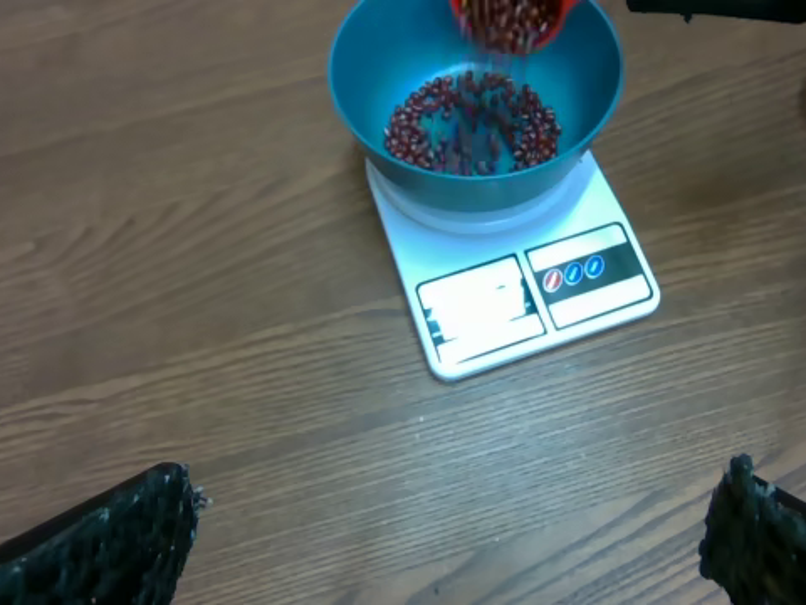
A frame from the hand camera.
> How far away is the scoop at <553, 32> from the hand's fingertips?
10.4 inches.
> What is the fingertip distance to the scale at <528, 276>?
10.1 inches.
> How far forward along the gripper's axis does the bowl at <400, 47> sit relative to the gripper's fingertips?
12.8 inches.
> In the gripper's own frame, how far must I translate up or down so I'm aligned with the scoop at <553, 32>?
Up by 2.9 inches.
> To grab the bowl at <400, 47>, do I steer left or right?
Left.
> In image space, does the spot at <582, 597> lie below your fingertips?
Yes.
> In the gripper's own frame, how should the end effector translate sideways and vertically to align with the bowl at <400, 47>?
Left by 1.6 inches and up by 2.6 inches.
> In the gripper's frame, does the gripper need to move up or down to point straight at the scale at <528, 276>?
Down.
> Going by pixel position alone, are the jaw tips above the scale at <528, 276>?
No.
